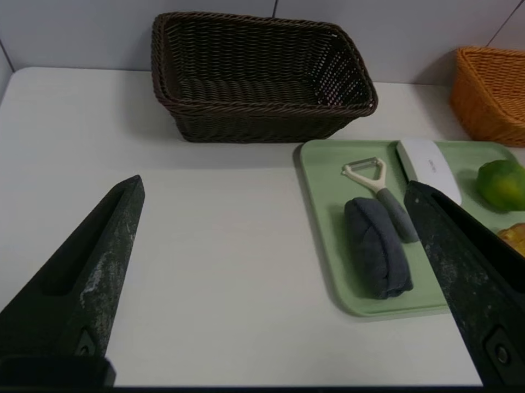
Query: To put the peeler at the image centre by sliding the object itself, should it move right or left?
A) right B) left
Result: B
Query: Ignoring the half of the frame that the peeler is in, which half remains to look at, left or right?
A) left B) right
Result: A
